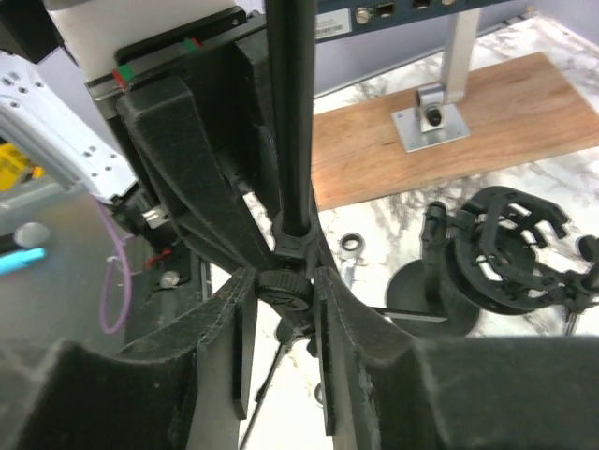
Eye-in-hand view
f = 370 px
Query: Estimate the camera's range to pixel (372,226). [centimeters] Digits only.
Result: 53.7
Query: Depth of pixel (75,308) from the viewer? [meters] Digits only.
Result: 0.603
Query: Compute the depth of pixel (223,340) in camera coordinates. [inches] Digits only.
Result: 3.2
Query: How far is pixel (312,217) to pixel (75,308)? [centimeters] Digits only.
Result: 61.8
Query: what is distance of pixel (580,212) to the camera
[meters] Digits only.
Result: 0.462
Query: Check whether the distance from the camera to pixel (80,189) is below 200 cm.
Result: yes
